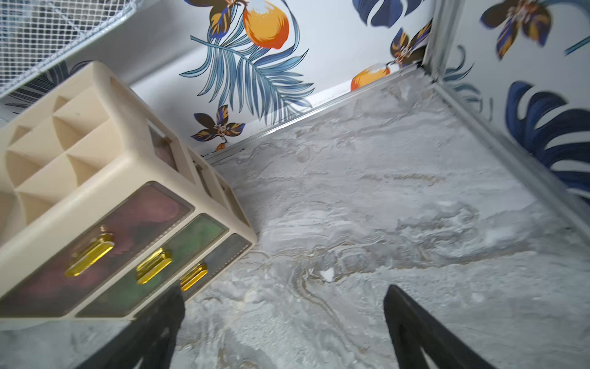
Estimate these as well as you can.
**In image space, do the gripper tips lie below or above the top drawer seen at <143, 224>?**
below

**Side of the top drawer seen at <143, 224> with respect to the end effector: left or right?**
left

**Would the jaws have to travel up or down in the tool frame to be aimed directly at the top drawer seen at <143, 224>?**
down

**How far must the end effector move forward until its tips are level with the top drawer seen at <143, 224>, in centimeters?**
12.2

